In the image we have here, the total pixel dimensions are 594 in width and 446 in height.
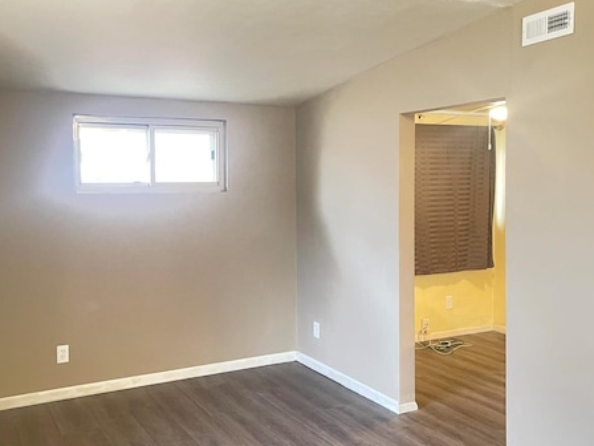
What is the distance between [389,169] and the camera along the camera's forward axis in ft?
12.5

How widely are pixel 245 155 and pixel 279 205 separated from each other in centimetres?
49

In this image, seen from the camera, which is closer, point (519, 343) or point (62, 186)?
point (519, 343)

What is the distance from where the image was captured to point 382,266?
3931mm

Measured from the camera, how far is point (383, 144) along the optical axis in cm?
386

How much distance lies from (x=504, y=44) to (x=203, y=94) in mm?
2130

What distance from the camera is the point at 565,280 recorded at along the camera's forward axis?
278cm

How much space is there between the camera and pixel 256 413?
3.88 m

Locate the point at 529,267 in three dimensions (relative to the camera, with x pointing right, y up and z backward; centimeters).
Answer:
(113, -22, -295)

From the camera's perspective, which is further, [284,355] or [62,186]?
[284,355]

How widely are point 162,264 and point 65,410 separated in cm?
115

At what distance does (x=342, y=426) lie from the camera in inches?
144

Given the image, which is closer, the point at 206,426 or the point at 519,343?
the point at 519,343

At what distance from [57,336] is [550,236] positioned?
316 cm

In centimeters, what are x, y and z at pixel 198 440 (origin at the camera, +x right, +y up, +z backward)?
(-57, -124, -349)

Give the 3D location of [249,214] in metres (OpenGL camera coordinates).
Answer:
(-0.37, 0.07, -4.74)

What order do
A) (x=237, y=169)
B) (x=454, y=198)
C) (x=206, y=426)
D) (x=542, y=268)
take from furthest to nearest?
1. (x=454, y=198)
2. (x=237, y=169)
3. (x=206, y=426)
4. (x=542, y=268)

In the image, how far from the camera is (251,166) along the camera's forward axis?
186 inches

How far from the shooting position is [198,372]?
4597 millimetres

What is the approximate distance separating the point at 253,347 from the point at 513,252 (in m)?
2.44

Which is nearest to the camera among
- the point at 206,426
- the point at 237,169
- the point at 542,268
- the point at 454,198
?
the point at 542,268

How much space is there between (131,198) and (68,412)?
1.47m

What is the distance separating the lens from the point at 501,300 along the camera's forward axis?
596 cm
